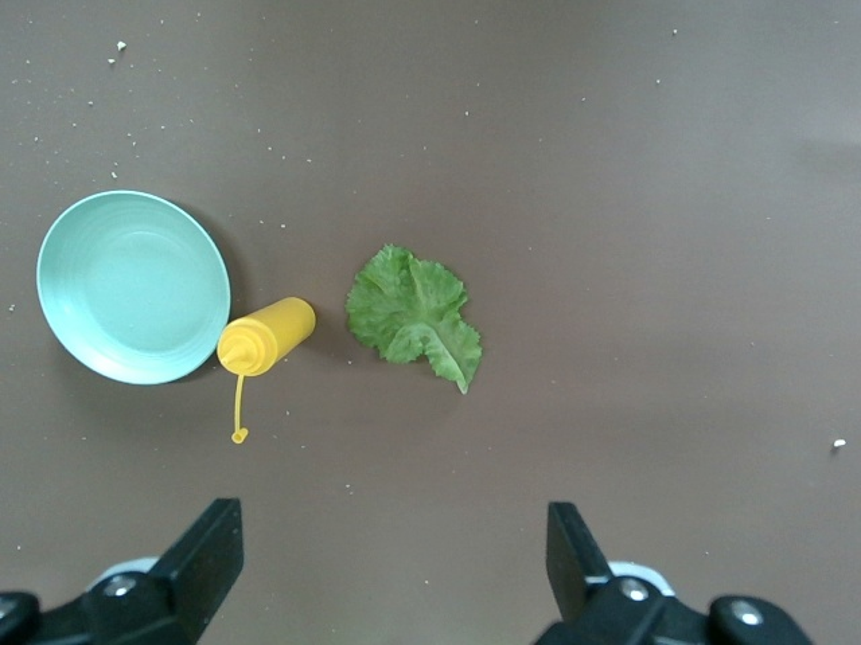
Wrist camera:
[request] If a robot misplaced the green lettuce leaf onto the yellow squeeze bottle located at (258, 339)'s location, which direction in the image fixes it, right or left?
[reply] Right
[request] After the wrist spins the camera half a turn around its viewing axis, where would the yellow squeeze bottle located at (258, 339) be relative to the green lettuce leaf: left or right?
[reply] Right
